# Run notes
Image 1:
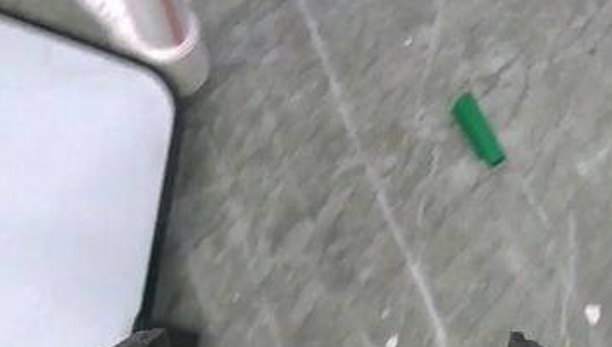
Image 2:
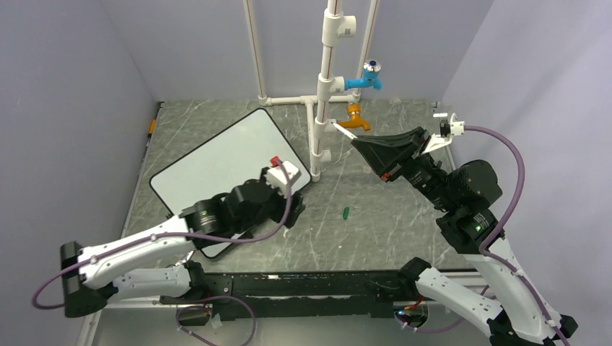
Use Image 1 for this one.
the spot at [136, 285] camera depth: 346 millimeters
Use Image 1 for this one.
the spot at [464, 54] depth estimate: 428 millimeters
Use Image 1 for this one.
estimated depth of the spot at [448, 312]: 374 millimeters
